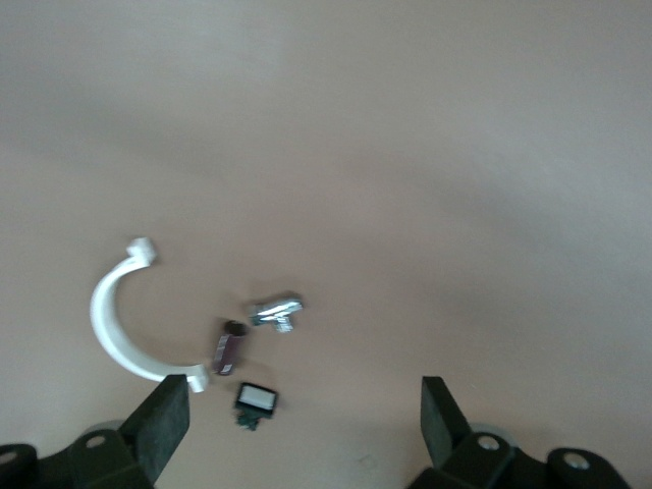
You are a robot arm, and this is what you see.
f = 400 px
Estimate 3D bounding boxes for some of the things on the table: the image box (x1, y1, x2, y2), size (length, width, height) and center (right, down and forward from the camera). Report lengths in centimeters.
- silver metal connector: [249, 292, 304, 332]; [5.9, 3.9, 1.9]; [-5.8, 7.8, 45.7] cm
- dark cylindrical capacitor: [212, 321, 247, 376]; [6.1, 2.5, 2.7]; [-11.5, 12.2, 47.0] cm

